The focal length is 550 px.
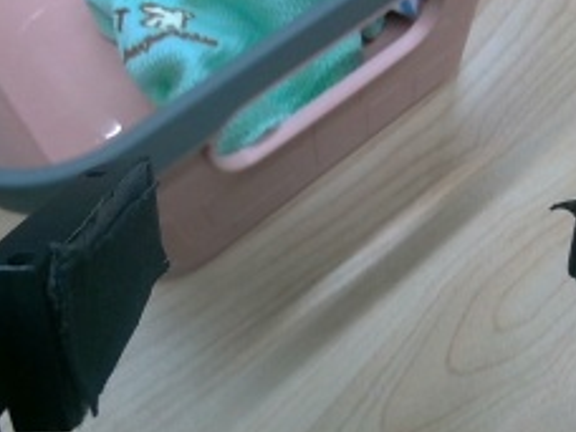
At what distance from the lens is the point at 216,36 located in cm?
19.0

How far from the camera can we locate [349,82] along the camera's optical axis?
16.8 centimetres

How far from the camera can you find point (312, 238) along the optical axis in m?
0.206

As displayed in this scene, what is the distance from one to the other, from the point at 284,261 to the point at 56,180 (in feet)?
0.329

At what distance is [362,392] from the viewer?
0.180 meters

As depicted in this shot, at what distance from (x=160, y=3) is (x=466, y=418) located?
0.186 meters

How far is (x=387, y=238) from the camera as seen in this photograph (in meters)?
0.202

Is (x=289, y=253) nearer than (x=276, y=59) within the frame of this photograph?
No

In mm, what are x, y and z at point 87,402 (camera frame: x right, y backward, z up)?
(-27, -78, -26)

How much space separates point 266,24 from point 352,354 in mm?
116

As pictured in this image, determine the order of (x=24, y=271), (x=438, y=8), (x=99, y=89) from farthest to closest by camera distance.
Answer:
(x=99, y=89) → (x=438, y=8) → (x=24, y=271)

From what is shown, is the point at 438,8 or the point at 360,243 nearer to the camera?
the point at 438,8

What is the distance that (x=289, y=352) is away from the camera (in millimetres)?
190

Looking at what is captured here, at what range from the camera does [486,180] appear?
0.205 meters

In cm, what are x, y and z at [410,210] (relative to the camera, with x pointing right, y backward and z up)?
(4.7, -20.5, 0.2)

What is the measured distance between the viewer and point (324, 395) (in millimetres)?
182
